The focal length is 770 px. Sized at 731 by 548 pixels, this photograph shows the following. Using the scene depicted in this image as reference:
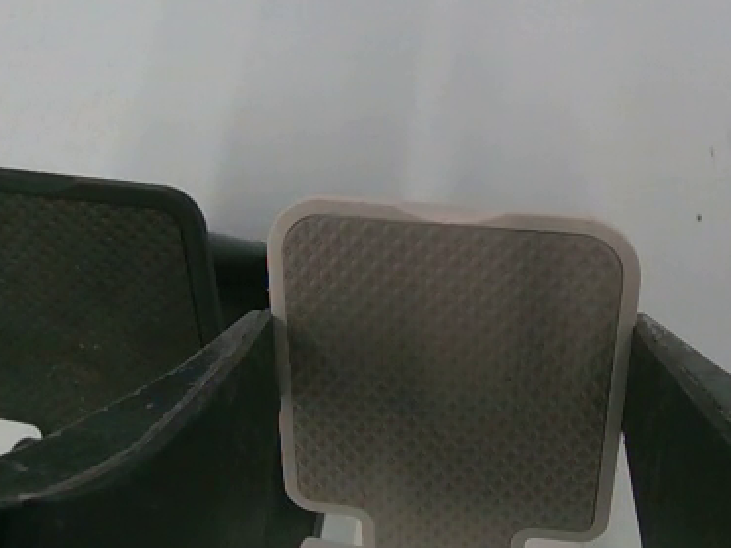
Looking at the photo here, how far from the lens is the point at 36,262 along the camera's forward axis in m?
0.16

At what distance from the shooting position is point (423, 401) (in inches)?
5.54

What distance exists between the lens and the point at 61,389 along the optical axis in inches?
7.12

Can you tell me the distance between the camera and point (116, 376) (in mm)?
173

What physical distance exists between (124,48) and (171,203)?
20.1 centimetres

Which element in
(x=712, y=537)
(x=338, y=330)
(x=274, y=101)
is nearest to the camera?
(x=712, y=537)

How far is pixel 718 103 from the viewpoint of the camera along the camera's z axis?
257mm

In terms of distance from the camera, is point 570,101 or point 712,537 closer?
point 712,537

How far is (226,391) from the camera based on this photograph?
111 millimetres

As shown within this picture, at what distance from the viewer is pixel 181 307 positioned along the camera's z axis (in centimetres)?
15.7

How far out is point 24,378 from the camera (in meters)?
0.18

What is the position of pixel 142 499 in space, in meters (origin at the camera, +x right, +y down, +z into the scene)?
(-0.023, 0.023, 0.083)

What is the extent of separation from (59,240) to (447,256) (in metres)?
0.08

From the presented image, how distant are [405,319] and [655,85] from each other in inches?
7.06

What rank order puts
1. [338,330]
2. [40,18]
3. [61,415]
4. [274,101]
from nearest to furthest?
[338,330] < [61,415] < [274,101] < [40,18]

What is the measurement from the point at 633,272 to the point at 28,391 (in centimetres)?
13.8

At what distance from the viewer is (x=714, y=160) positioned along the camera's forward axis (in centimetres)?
25.1

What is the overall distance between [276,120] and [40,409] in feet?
0.48

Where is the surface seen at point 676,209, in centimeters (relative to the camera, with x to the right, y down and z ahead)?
(10.5, -2.2, 24.8)

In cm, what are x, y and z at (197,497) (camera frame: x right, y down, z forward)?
(-2.0, 2.7, 9.8)

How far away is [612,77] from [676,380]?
7.58 inches

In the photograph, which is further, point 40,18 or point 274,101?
point 40,18

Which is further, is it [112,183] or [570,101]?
[570,101]
